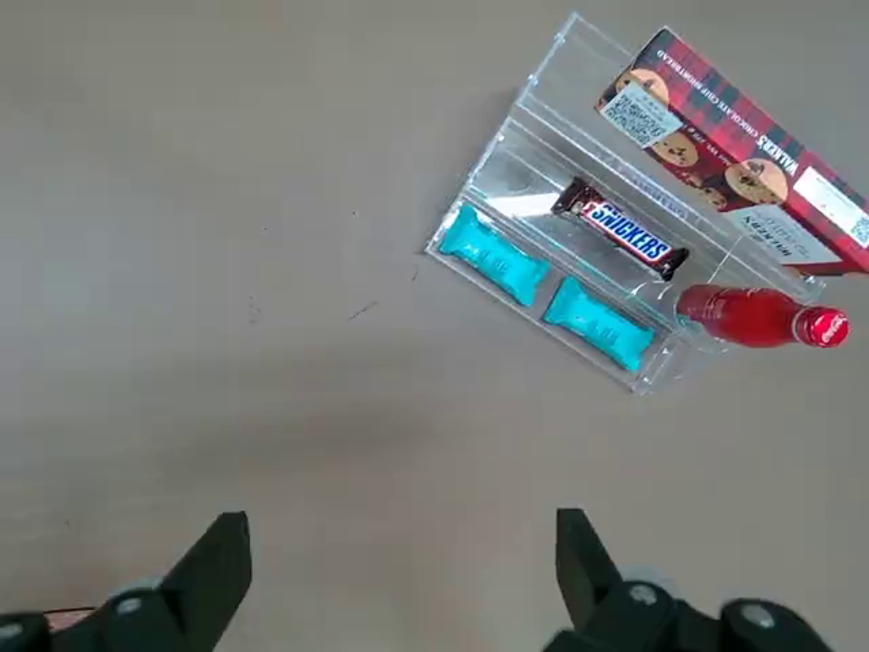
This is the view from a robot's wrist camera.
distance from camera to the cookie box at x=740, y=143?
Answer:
About 376 mm.
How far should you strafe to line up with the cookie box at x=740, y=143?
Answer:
227 mm right or so.
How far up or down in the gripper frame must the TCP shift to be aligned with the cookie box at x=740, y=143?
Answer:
Looks like 161 mm up.
